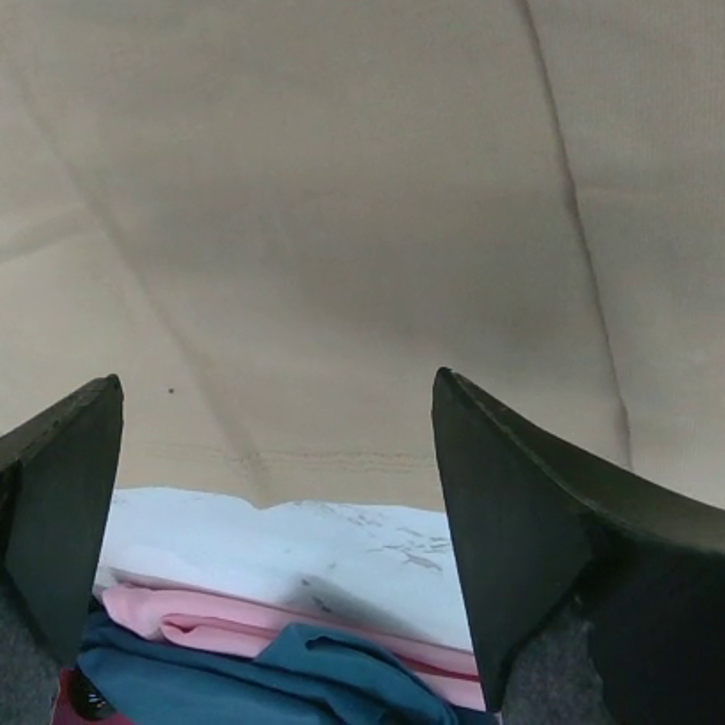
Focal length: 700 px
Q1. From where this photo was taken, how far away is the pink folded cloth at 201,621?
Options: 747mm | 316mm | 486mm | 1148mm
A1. 316mm

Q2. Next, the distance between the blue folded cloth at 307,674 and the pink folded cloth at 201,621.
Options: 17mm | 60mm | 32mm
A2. 60mm

